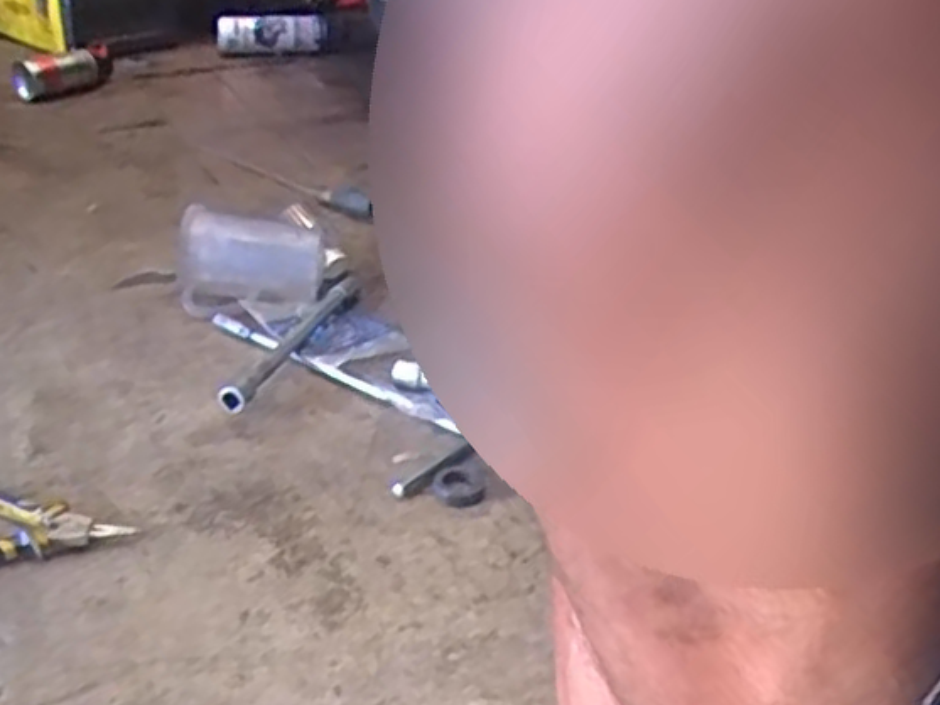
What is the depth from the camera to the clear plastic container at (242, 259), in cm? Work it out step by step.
Opposite edges: (177, 259), (325, 259)
Physical span across the line of sight ≈ 14.4 cm
Span in pixels = 325 - 177 = 148 px
Focal length ≈ 1050 px
Depth = focal length · physical span / span in pixels = 1050 · 14.4 / 148 = 102.2 cm
